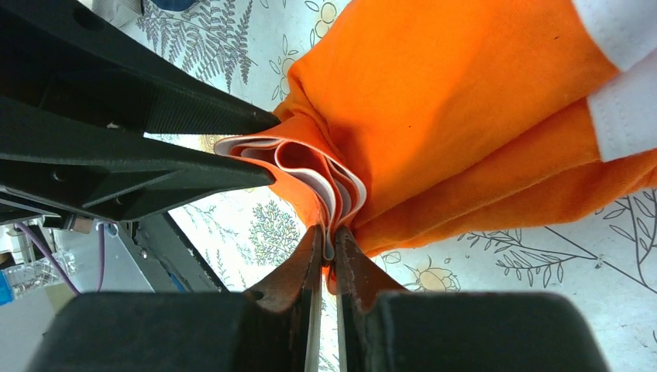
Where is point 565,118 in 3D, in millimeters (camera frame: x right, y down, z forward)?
(67, -21, 95)

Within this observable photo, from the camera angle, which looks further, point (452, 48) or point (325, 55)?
point (325, 55)

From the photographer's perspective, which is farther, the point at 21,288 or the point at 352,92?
the point at 21,288

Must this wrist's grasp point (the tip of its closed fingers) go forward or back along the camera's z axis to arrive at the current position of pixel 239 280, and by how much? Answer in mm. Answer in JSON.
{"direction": "forward", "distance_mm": 122}

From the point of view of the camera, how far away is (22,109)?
0.102 metres

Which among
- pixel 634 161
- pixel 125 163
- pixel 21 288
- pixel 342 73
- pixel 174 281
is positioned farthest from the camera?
pixel 21 288

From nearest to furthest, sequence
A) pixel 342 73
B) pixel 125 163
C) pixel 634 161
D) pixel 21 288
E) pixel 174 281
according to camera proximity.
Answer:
pixel 634 161 → pixel 125 163 → pixel 342 73 → pixel 174 281 → pixel 21 288

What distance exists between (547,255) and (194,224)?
0.268 metres

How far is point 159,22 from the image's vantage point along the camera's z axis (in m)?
0.259

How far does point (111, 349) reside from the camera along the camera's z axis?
31 mm

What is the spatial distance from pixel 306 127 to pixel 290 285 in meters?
0.077

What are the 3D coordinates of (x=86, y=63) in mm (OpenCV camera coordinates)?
(-89, -46, 120)

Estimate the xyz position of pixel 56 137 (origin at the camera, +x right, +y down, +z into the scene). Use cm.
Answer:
(-8.7, -1.7, 10.5)

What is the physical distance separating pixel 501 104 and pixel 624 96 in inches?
1.13

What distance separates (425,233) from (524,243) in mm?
37

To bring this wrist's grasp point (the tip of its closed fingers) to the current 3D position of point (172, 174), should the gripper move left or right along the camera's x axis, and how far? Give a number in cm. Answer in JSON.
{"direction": "left", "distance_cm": 6.3}

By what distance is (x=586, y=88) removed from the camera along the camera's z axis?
88 millimetres

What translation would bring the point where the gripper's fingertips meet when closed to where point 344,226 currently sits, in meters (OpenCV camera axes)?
(0.006, -0.003, -0.010)

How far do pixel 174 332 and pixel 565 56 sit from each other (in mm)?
105

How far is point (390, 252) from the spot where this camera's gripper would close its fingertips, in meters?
0.038

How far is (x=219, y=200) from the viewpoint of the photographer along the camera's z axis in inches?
10.31

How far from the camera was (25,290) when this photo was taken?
64.8 cm

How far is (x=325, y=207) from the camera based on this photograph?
13.7cm

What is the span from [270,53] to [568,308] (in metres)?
0.190

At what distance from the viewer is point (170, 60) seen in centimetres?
26.1

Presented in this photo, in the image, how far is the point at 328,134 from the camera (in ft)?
0.479
